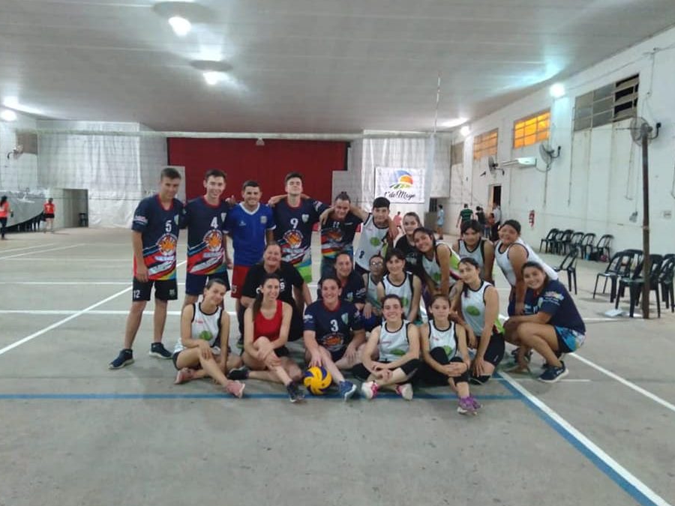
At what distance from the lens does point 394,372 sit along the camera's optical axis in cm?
331

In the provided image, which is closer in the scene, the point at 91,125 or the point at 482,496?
the point at 482,496

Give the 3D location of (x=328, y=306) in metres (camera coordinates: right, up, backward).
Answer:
(-0.07, -0.43, -3.72)

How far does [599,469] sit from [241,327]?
9.25ft

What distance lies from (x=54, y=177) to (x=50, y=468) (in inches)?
830

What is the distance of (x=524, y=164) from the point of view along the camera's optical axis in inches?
596

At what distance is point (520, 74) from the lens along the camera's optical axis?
12834 millimetres

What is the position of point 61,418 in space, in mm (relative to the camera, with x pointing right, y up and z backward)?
(-1718, -1033, -2876)

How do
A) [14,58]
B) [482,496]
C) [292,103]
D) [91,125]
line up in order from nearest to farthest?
[482,496] < [14,58] < [292,103] < [91,125]

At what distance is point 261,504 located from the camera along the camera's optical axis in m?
2.09

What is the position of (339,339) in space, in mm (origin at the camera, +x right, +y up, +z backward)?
(14, -693, -3745)

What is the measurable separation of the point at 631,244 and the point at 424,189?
30.7 ft

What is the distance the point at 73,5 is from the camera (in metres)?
8.69

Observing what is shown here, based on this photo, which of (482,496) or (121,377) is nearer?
(482,496)

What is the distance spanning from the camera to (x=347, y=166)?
22.6m

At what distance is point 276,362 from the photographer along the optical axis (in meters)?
3.46

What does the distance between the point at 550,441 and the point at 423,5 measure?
26.3 feet

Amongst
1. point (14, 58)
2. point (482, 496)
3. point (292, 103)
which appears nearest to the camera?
point (482, 496)

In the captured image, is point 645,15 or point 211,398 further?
point 645,15

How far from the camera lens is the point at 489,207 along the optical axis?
57.9 feet

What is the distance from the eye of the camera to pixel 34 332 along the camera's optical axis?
15.4ft

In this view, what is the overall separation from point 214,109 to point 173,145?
18.4ft

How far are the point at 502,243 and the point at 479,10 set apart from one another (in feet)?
20.8
